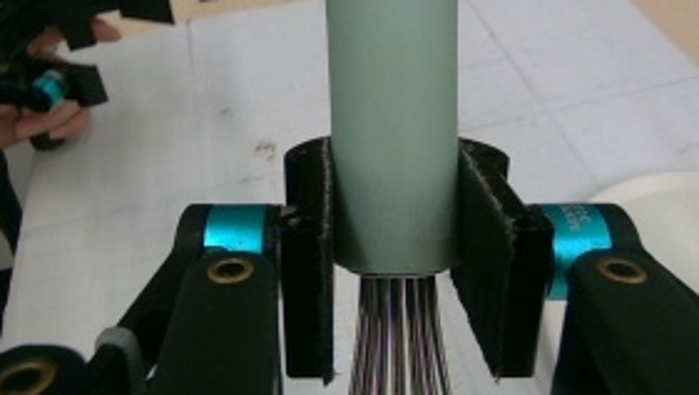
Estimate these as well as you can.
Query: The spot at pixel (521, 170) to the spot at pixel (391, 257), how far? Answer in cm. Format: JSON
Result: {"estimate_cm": 28.3}
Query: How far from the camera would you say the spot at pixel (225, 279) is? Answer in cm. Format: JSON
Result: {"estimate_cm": 6.8}
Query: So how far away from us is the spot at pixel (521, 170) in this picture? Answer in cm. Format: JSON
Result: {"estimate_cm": 35.8}
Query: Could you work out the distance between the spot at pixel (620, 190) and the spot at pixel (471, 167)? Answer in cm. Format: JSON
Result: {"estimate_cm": 27.4}
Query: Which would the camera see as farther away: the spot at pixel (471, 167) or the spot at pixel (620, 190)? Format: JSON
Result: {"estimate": "spot at pixel (620, 190)"}
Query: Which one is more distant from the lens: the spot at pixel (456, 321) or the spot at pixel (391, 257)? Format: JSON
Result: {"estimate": "spot at pixel (456, 321)"}
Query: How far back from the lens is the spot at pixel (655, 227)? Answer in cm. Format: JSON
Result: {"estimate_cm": 31.1}
